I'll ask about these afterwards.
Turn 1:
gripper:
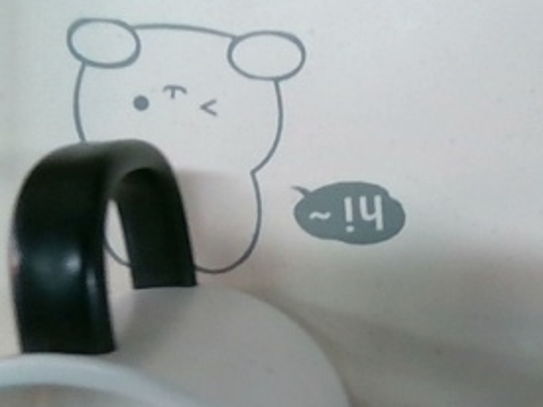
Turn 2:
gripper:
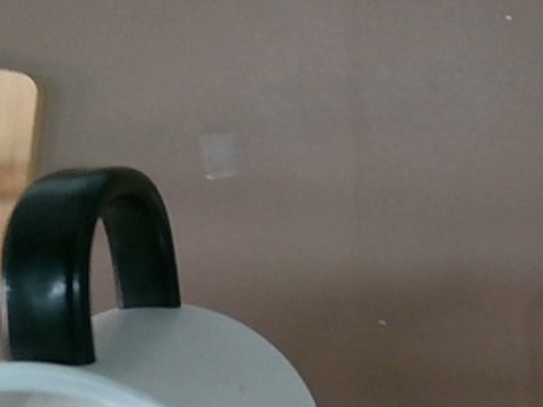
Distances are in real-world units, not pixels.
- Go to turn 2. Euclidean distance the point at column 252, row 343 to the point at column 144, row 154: 14.6 inches
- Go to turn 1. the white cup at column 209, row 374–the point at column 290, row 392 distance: 0.9 inches
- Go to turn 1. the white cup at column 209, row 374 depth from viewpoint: 4.9 inches
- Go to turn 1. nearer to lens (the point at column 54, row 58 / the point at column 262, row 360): the point at column 262, row 360
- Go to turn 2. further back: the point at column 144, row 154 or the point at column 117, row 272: the point at column 144, row 154
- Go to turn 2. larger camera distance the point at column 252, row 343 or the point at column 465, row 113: the point at column 465, row 113
